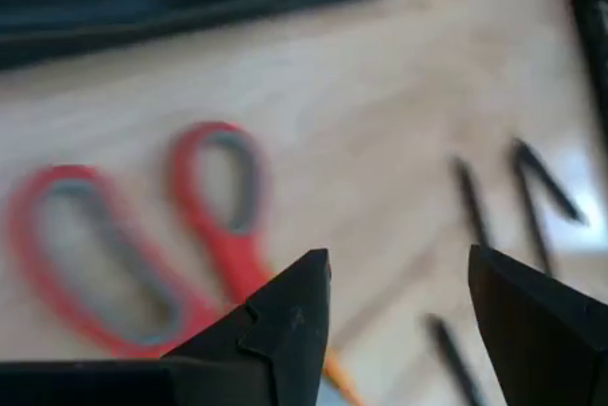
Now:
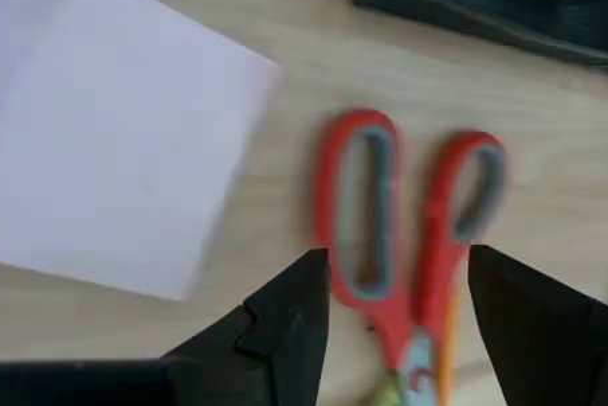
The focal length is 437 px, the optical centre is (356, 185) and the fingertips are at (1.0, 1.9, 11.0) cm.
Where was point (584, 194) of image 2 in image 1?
[362, 121]
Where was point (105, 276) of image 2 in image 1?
out of view
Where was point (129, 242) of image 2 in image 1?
out of view
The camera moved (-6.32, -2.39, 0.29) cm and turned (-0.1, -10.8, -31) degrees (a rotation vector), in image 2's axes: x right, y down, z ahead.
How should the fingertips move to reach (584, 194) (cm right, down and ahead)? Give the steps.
Same point in image 1: (362, 121)
Lens distortion: small
Without the rotation = (362, 121) rotated by (0.1, 10.8, 31) degrees = (475, 153)
Shift in x = 475 − 584 = -109 px
Pixels from centre = 475 − 356 = 119 px
Depth = (focal length × move right − pixels from centre × move ahead) / shift = (437 × (-6.32) − 119 × 0.29) / (-109) = (-2761.84 − 34.51) / (-109) = -2796.35 / (-109) = 25.7 cm
Right of the camera = (x − centre x) × depth / focal length = (584 − 356) × 25.7 / 437 = 13.4 cm
Down from the camera = (y − centre y) × depth / focal length = (194 − 185) × 25.7 / 437 = 0.5 cm
From the fingertips = (right, down, depth) − fingertips = (13.4, 0.5, 25.7) − (1.0, 1.9, 11.0) = (12.4, -1.4, 14.7) cm
Between the fingers? no
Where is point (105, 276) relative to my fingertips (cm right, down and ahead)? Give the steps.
Same point in image 1: out of view, so can't triangulate
Estimated depth ≈ 12.6 cm
Right of the camera = (x − centre x) × depth / focal length = (105 − 356) × 12.6 / 437 = -7.2 cm
Down from the camera = (y − centre y) × depth / focal length = (276 − 185) × 12.6 / 437 = 2.6 cm
From the fingertips = (right, down, depth) − fingertips = (-7.2, 2.6, 12.6) − (1.0, 1.9, 11.0) = (-8.2, 0.7, 1.6) cm
Between the fingers? no
